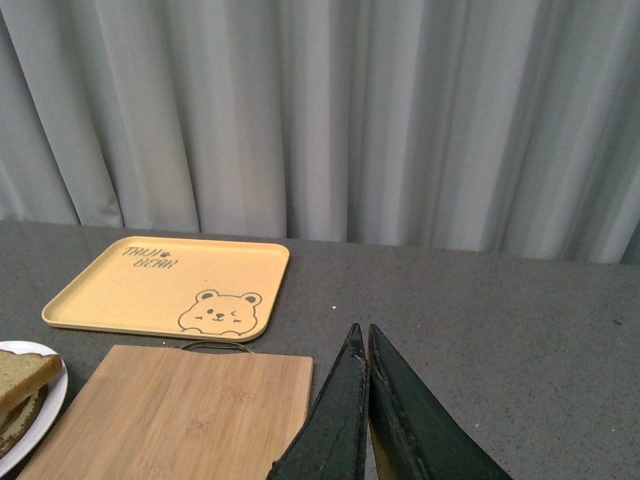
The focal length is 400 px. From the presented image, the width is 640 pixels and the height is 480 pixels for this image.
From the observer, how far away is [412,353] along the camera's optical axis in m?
0.48

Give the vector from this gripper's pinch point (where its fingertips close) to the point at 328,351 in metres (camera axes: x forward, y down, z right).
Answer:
(0.382, 0.107, 0.002)

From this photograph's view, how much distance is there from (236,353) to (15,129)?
1.815 ft

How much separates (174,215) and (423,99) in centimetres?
46.7

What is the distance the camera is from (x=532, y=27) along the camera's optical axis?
52.0cm

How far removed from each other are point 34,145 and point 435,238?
0.72 meters

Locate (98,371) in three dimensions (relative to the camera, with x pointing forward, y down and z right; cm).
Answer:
(43.7, 14.0, -24.6)

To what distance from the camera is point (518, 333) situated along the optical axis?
0.51m

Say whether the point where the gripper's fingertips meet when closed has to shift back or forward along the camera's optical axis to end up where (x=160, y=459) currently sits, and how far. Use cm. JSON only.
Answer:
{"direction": "forward", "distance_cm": 25.1}

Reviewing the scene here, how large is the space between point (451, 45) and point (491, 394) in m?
0.47

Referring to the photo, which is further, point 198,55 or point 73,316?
point 198,55

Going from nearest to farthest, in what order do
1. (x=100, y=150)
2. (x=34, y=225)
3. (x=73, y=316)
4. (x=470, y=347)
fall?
(x=470, y=347) → (x=73, y=316) → (x=100, y=150) → (x=34, y=225)

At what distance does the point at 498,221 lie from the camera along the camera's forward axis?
0.69 meters

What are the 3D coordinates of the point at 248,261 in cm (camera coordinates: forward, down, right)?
(65.6, 2.7, -11.8)

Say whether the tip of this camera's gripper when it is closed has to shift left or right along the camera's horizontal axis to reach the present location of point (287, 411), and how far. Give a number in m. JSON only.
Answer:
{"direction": "left", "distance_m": 0.041}

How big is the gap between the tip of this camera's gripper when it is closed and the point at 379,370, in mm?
20

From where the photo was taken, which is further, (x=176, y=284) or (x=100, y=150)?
(x=100, y=150)

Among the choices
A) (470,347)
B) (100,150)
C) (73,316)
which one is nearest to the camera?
(470,347)

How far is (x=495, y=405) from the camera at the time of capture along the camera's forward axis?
1.363 ft

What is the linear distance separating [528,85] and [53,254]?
0.81m

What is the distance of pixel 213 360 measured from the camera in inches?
17.78

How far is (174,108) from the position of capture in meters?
0.63

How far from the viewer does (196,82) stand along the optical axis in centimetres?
60.7

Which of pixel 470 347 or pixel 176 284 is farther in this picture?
pixel 176 284

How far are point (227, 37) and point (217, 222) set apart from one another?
0.31m

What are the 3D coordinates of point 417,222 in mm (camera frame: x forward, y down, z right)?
(715, -40, 174)

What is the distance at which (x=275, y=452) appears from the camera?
0.35 meters
